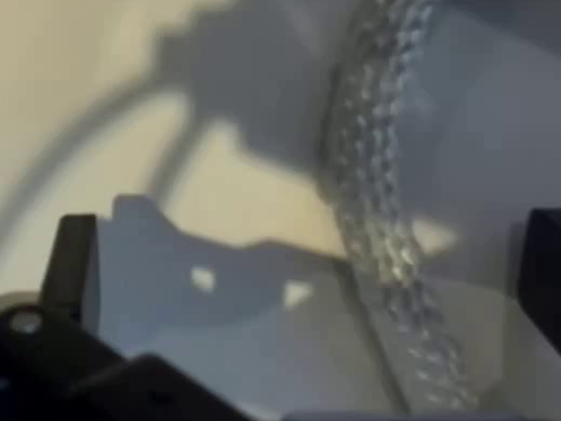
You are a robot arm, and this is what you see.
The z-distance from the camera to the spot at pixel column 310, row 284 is 7.0 in.
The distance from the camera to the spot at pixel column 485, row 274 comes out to 6.8 in.
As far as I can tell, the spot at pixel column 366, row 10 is 6.6 in from the camera.
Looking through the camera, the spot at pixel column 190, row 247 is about 7.1 in away.
